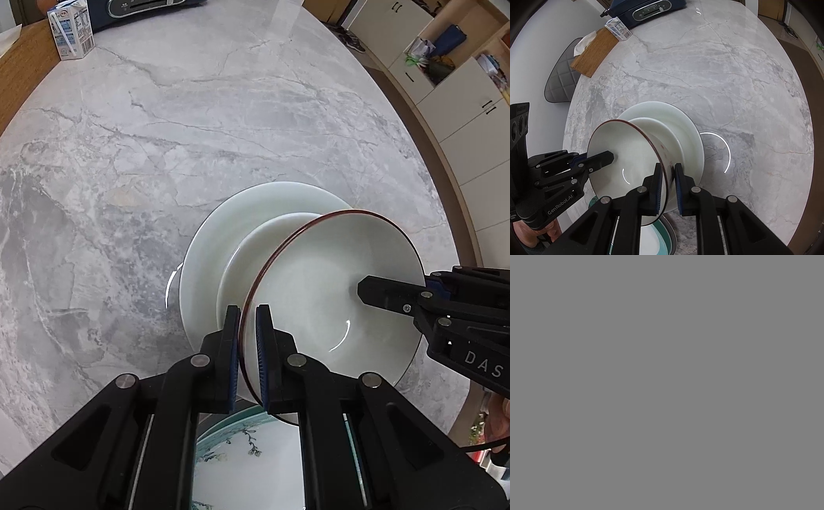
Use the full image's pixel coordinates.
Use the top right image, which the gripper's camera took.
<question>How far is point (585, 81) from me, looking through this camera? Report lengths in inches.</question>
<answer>13.6</answer>
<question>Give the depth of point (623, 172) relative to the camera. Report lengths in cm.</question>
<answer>15.1</answer>
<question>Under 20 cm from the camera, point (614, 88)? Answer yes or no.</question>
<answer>No</answer>
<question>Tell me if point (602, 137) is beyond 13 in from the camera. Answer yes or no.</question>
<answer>No</answer>
